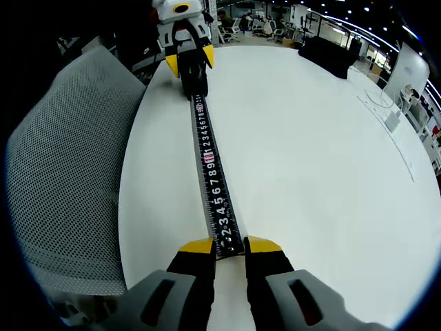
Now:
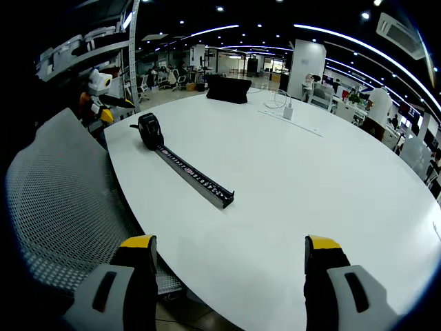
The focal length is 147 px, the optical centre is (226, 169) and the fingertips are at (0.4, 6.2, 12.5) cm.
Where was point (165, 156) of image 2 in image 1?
[194, 115]
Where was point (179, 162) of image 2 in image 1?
[206, 129]
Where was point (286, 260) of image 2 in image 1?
out of view
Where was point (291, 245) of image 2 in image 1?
out of view
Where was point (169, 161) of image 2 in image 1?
[195, 122]
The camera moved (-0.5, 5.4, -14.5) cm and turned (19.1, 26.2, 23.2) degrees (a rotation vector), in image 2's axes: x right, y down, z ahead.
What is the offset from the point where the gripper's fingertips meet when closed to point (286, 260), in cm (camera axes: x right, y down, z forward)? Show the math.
In image 1: out of view, so can't triangulate
Depth ≈ 15.8 cm
Right of the camera ≈ 8.2 cm
Down from the camera ≈ 12.3 cm
Offset = (right, down, depth) - fingertips = (8.2, 12.3, 15.8) - (0.4, 6.2, 12.5) = (7.8, 6.1, 3.3) cm
If I closed now, would that point be between the fingertips? no
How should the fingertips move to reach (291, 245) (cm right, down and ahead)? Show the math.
In image 1: out of view, so can't triangulate
Depth ≈ 17.5 cm
Right of the camera ≈ 9.3 cm
Down from the camera ≈ 10.9 cm
Offset = (right, down, depth) - fingertips = (9.3, 10.9, 17.5) - (0.4, 6.2, 12.5) = (8.9, 4.7, 5.0) cm
If I closed now, would that point be between the fingertips? no
